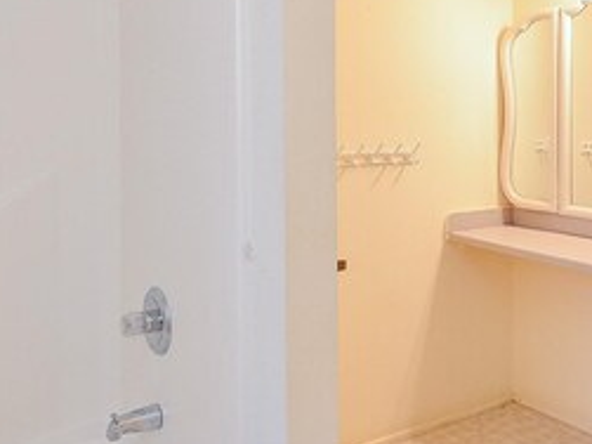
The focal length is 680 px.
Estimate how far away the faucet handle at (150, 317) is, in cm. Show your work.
Edges: (156, 286), (156, 354)
Physical span ~ 17.0 cm
Span in the image = 354 - 286 = 68 px
Distance = focal length * physical span / span in the image = 680 * 17.0 / 68 = 170.0 cm
